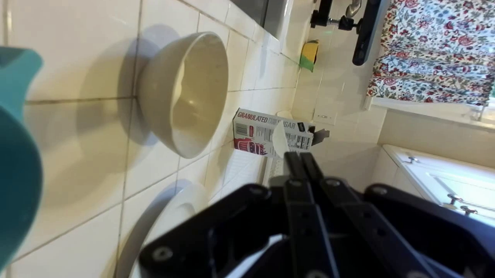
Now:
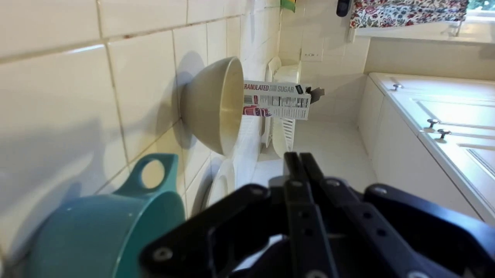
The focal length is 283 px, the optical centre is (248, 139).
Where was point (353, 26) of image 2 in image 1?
[370, 94]
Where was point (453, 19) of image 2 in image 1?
[475, 103]
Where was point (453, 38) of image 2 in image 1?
[475, 122]
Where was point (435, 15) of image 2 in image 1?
[456, 96]
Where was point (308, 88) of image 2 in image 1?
[312, 128]
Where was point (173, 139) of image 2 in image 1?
[113, 116]
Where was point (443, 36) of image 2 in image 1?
[464, 118]
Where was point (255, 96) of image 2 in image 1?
[251, 127]
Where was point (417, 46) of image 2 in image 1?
[436, 125]
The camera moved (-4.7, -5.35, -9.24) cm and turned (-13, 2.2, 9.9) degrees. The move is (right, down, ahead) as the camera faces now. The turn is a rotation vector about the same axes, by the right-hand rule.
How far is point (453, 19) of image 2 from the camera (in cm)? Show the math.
In image 1: (475, 103)
Lens distortion: small
Corrected for the turn = (475, 103) rotated by (13, -2.2, -9.9) degrees = (458, -3)
Shift in y = -3 − 19 = -22 px
Pixels from centre = -3 − 139 = -142 px
Depth = (focal length × move down − pixels from centre × move ahead) ÷ shift = (283 × (-5.35) − (-142) × (-9.24)) ÷ (-22) = (-1514.05 − 1312.08) ÷ (-22) = -2826.13 ÷ (-22) = 128.5 cm
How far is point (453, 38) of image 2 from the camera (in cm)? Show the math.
In image 1: (475, 122)
Lens distortion: small
Corrected for the turn = (475, 122) rotated by (13, -2.2, -9.9) degrees = (458, 18)
Shift in y = 18 − 38 = -20 px
Pixels from centre = 18 − 139 = -121 px
Depth = (focal length × move down − pixels from centre × move ahead) ÷ shift = (283 × (-5.35) − (-121) × (-9.24)) ÷ (-20) = (-1514.05 − 1118.04) ÷ (-20) = -2632.09 ÷ (-20) = 131.6 cm
